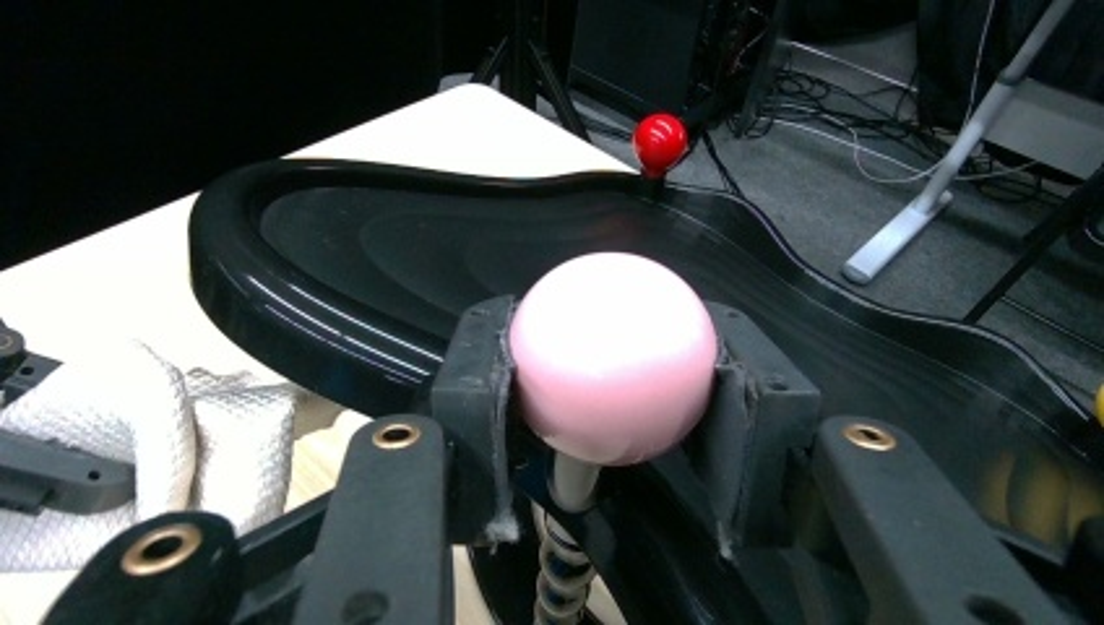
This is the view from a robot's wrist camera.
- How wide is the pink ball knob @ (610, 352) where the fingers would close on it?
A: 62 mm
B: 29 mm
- B
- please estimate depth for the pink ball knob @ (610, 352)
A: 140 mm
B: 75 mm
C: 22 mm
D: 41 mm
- B
